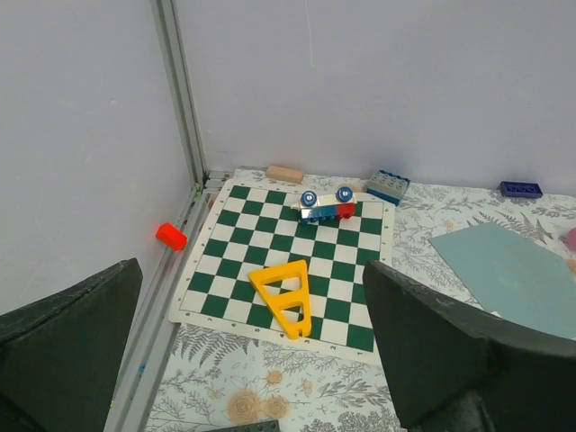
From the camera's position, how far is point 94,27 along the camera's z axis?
440 millimetres

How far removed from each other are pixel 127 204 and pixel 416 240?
48.4 cm

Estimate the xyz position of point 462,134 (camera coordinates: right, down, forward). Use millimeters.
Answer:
(308, -145, 716)

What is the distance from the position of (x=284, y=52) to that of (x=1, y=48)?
1.391ft

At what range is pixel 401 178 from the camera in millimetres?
776

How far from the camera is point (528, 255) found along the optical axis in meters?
0.671

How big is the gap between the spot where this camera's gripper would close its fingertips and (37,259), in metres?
0.344

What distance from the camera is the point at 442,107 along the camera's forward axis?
2.235 feet

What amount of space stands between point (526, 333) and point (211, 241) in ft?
2.066

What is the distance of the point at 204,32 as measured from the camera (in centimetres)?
62.8

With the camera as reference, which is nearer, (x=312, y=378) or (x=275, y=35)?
(x=312, y=378)

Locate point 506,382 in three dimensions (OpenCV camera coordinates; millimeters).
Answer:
(37, 28, 68)

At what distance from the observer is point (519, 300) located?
0.610m

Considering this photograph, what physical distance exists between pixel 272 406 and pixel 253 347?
3.32 inches

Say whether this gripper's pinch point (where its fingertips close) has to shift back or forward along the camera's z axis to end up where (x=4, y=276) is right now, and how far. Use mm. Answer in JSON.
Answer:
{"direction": "forward", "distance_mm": 193}

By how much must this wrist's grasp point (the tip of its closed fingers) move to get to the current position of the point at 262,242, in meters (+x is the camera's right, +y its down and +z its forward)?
(-0.031, 0.027, 0.535)

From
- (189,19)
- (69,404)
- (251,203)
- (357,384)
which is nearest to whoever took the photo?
(69,404)

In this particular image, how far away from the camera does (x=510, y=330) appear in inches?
3.31

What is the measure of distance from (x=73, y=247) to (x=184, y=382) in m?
0.232

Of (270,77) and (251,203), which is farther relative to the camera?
(251,203)

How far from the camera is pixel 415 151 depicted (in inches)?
29.67

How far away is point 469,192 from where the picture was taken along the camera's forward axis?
0.779 metres

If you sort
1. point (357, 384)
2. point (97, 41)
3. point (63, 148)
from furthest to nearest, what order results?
1. point (357, 384)
2. point (97, 41)
3. point (63, 148)

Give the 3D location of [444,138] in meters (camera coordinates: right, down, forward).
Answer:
(0.280, -0.141, 0.726)

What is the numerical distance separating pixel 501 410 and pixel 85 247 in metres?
0.496

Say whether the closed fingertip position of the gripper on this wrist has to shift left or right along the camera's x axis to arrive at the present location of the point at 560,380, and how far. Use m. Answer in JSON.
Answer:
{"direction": "right", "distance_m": 0.053}

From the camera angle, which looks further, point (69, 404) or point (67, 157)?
point (67, 157)
